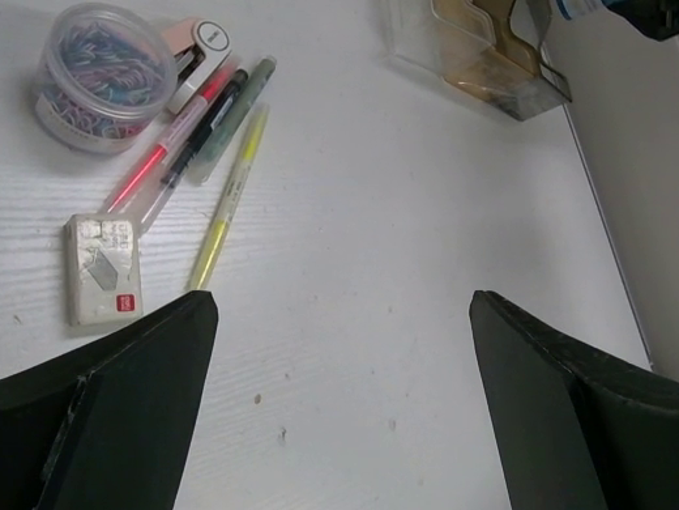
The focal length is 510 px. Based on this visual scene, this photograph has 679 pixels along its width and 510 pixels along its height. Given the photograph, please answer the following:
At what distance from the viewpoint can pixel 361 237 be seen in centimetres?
39.1

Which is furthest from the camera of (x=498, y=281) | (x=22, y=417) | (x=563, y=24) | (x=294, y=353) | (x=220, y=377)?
(x=563, y=24)

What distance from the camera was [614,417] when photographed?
0.210 ft

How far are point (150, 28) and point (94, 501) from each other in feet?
0.811

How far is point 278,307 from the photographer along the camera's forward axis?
329 millimetres

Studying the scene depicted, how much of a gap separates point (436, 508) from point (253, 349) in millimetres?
182

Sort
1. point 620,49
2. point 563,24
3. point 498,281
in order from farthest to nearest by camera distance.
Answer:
point 563,24 → point 620,49 → point 498,281

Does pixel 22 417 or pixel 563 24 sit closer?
pixel 22 417

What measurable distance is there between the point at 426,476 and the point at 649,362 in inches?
19.45

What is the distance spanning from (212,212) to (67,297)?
96 mm

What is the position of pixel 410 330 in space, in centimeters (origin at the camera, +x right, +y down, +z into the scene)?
(5.6, 5.8, 39.7)

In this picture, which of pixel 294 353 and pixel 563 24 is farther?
pixel 563 24

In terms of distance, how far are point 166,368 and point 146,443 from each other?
0.017 metres

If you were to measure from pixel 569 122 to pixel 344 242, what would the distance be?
1.669 feet

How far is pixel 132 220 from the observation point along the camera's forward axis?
0.272 m

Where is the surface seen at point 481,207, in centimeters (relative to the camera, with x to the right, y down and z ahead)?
(14.1, -4.8, 50.3)

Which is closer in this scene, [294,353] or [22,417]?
[22,417]

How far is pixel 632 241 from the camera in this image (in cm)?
71.6

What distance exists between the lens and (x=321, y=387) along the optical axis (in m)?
0.334

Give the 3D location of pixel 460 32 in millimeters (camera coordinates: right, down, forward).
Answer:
(109, -201, 452)

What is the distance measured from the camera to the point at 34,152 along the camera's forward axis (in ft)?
0.867

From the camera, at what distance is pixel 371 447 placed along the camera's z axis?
345mm

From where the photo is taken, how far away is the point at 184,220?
0.306m
